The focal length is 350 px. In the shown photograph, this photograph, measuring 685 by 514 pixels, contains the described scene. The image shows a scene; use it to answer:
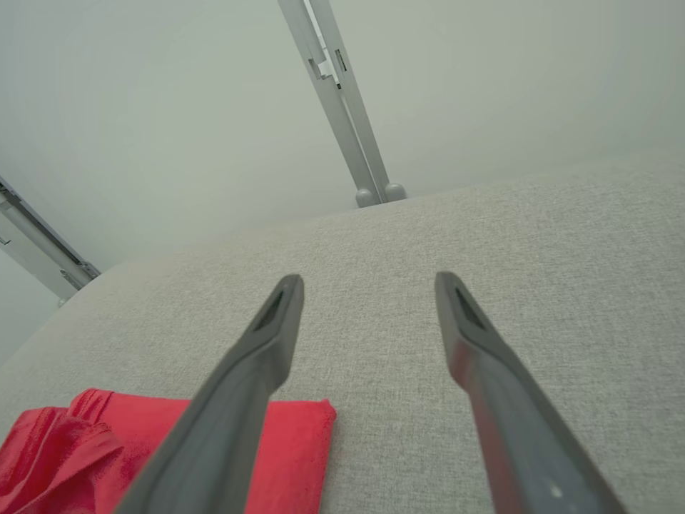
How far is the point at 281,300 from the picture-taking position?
10.0 cm

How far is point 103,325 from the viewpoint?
45.2 centimetres

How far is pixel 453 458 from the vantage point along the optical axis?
182mm

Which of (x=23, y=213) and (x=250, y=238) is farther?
(x=23, y=213)

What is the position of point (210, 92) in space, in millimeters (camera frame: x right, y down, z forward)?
(-262, -327, 703)

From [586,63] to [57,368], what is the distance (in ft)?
2.722

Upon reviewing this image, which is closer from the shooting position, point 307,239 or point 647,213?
point 647,213

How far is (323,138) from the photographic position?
27.93 inches

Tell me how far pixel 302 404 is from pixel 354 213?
268 mm

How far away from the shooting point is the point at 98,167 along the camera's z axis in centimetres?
90.7

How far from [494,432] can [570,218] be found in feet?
0.895

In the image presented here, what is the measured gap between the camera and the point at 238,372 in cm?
7.8

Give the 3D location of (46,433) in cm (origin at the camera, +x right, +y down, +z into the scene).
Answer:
(-19.9, 11.9, 23.6)

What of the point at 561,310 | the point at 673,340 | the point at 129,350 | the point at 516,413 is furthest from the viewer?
the point at 129,350

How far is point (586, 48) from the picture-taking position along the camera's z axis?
1.631 ft

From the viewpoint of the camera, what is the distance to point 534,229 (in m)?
0.285

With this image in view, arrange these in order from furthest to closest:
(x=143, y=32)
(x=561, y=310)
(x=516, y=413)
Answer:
(x=143, y=32), (x=561, y=310), (x=516, y=413)

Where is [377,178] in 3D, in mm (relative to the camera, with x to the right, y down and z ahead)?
(76, -165, 740)

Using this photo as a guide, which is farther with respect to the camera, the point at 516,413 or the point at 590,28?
the point at 590,28

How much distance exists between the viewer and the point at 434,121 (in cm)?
62.9

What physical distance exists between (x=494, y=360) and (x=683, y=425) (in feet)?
0.514

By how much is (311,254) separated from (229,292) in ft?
0.321

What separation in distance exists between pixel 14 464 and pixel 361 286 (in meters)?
0.267
